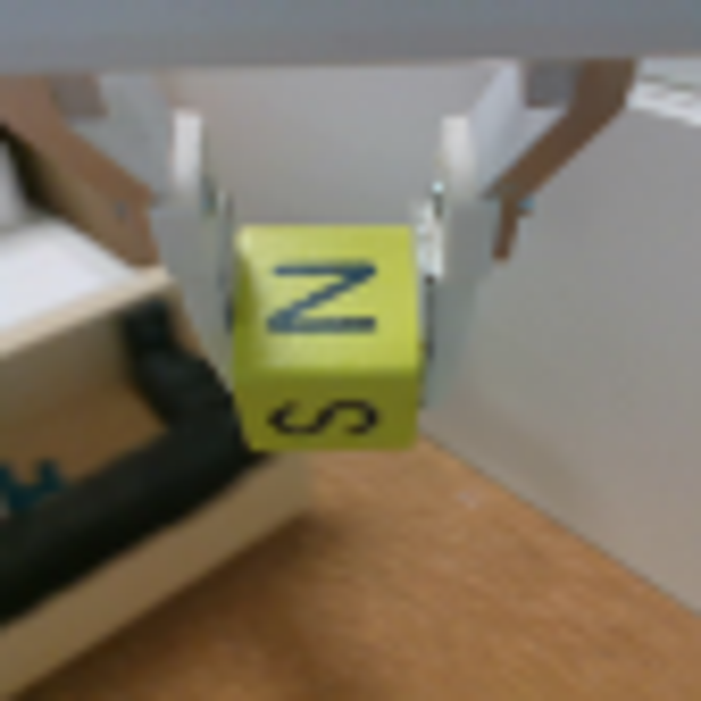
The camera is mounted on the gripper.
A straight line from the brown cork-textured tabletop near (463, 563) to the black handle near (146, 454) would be 232 mm long.
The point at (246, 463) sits 331 mm from the camera.
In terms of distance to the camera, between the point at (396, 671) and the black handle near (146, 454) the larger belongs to the point at (396, 671).
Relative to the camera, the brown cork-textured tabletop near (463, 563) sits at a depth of 491 mm.
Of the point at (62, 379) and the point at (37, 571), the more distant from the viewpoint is the point at (62, 379).
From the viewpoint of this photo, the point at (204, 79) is 557 mm away.
